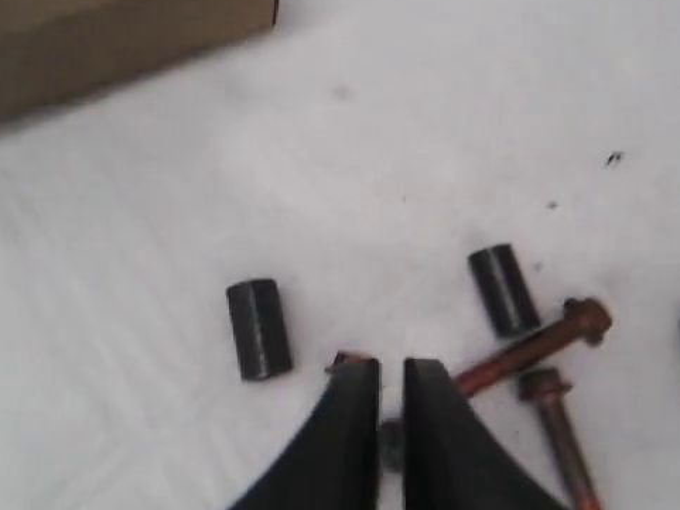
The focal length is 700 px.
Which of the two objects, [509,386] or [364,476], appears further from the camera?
[509,386]

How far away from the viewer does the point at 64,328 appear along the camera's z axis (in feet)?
0.75

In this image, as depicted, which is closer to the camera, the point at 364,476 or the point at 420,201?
the point at 364,476

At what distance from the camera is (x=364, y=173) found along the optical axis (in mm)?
246

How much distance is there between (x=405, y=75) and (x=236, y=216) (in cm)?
8.1

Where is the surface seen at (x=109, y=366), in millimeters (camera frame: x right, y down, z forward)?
(-72, 35, 227)

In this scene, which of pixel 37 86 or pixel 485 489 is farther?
pixel 37 86

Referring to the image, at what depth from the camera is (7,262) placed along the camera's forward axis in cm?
23.1

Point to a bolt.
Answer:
(344, 360)

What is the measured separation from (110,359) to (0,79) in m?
0.09

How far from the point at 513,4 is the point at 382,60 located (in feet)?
0.19

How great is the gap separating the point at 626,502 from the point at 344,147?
0.502 ft

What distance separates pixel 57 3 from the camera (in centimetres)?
24.4

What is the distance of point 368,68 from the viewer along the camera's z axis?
0.834 feet

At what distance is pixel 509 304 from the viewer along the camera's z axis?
23.1cm

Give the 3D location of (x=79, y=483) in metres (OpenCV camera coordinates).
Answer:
(-0.078, 0.069, 0.221)

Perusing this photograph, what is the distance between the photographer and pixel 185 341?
0.23 metres

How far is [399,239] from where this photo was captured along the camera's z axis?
0.24 metres
